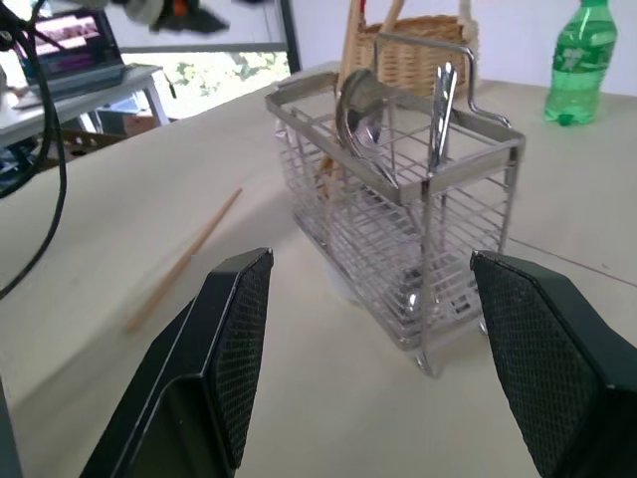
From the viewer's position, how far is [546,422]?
0.222ft

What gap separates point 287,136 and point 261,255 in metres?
0.259

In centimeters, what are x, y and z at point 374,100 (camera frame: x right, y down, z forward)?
(3.6, -8.2, 23.3)

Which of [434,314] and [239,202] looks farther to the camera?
[239,202]

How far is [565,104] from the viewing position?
49.9 cm

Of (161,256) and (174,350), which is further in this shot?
(161,256)

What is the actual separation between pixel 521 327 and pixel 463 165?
0.450 feet

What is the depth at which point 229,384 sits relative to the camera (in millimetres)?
65

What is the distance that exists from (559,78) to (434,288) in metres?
0.401

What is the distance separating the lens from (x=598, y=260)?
1.016 feet

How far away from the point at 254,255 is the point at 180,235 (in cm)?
37.2

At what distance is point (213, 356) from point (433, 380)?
224 millimetres

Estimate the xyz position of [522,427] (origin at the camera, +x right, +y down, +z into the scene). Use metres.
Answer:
(0.041, 0.037, 0.077)

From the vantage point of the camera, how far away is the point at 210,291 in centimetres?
7.3

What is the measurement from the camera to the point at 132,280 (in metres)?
0.386

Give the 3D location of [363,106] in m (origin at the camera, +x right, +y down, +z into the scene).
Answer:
(0.029, -0.077, 0.228)

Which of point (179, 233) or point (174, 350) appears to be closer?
point (174, 350)

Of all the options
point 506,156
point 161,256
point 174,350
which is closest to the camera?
point 174,350

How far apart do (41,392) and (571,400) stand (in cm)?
35.4

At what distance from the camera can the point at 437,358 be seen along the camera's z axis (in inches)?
10.43

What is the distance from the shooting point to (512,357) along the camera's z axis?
8.0 centimetres

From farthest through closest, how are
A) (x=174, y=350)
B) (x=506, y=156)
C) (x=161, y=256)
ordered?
(x=161, y=256) → (x=506, y=156) → (x=174, y=350)

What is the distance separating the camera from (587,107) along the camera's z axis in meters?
0.497
